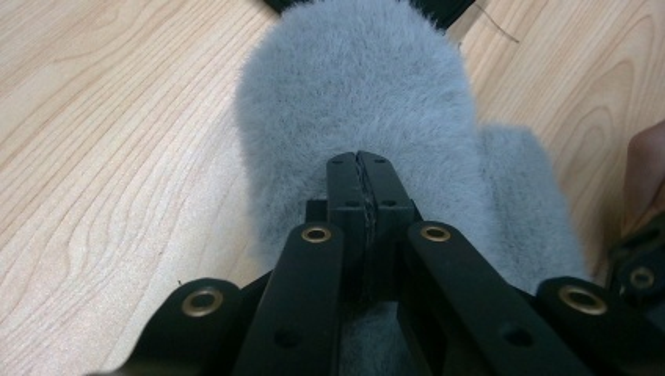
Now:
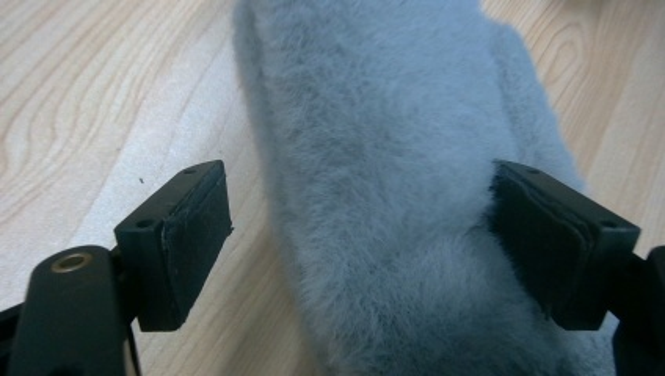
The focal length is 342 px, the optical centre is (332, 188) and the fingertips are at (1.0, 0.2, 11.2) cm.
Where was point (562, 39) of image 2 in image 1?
[588, 125]
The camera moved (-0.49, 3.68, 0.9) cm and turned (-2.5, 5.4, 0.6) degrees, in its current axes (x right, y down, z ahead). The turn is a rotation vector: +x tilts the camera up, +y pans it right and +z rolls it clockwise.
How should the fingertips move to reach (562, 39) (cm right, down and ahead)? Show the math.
Same point in image 1: (588, 125)
Lens distortion: small
Corrected for the turn = (588, 125) rotated by (2.5, -5.4, -0.6) degrees = (542, 111)
Shift in y = 111 - 39 = 72 px
Pixels from centre = 111 - 188 = -77 px
Depth = (focal length * move down - pixels from centre * move ahead) / shift = (342 * 3.68 - (-77) * 0.9) / 72 = (1258.56 - (-69.3)) / 72 = 1327.86 / 72 = 18.4 cm
Right of the camera ~ 12.5 cm
Down from the camera ~ -8.1 cm
From the fingertips = (right, down, depth) - fingertips = (12.5, -8.1, 18.4) - (1.0, 0.2, 11.2) = (11.5, -8.3, 7.2) cm
If I closed now, would that point be between the fingertips? no
